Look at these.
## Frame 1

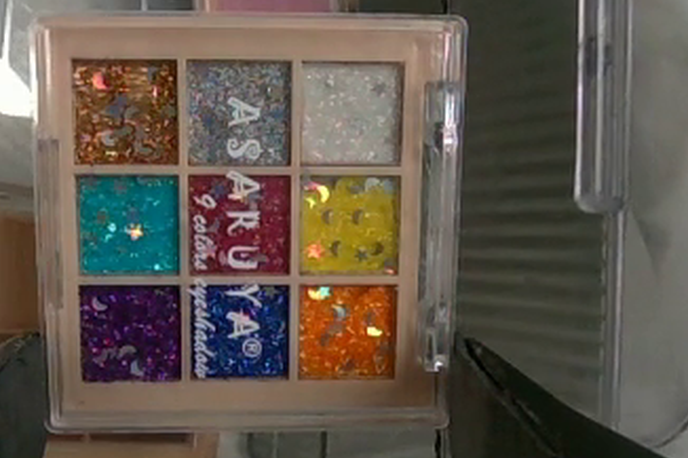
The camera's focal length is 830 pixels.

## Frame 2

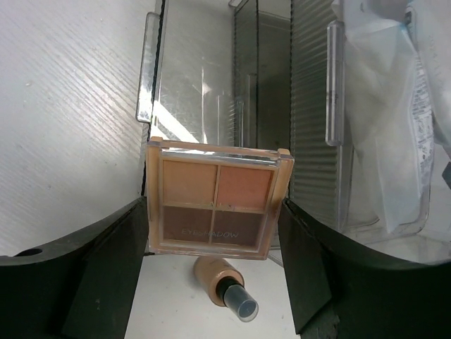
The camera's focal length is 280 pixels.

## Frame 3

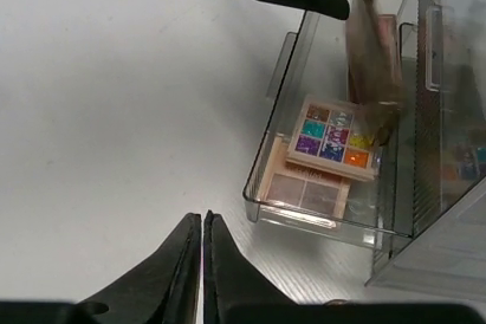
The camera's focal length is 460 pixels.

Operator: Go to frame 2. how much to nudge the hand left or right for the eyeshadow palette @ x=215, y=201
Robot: Right by 0.001 meters.
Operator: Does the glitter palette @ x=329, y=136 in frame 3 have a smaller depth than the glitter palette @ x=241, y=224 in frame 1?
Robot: No.
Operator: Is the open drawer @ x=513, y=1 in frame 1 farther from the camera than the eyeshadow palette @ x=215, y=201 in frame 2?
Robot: Yes.
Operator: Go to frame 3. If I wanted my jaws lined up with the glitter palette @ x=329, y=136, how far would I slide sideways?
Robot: Right by 0.091 meters.
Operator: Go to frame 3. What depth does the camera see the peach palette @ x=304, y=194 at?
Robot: 0.365 meters.
